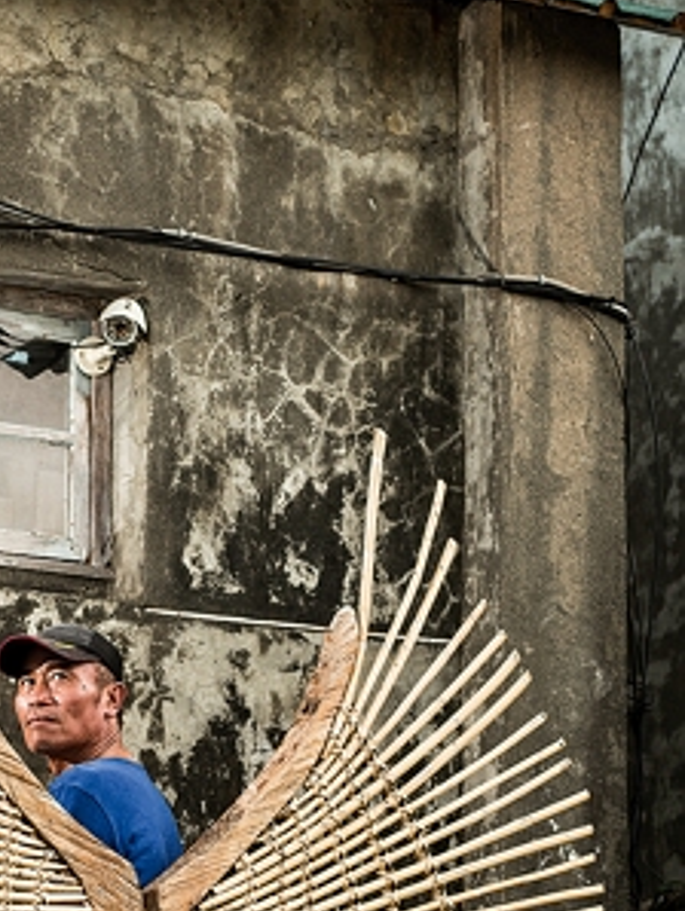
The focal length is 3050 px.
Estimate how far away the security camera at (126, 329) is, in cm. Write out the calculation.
Edges: (123, 296), (123, 356)
Physical span ≈ 16.3 cm
Span in the image = 356 - 296 = 60 px
Depth = focal length * physical span / span in the image = 3050 * 16.3 / 60 = 828.6 cm
